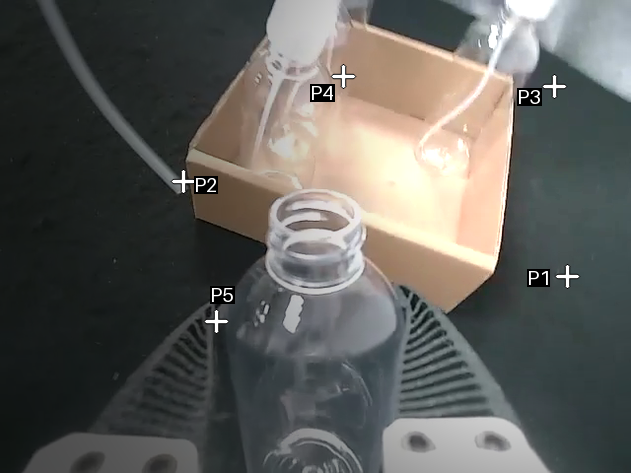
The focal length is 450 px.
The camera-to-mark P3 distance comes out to 37.4cm.
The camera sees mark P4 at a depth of 32.2cm.
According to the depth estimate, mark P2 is 26.7cm from the camera.
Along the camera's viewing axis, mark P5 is 11.1cm out.
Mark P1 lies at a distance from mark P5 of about 23.8cm.
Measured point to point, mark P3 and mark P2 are 31.2cm apart.
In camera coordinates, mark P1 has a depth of 27.0cm.
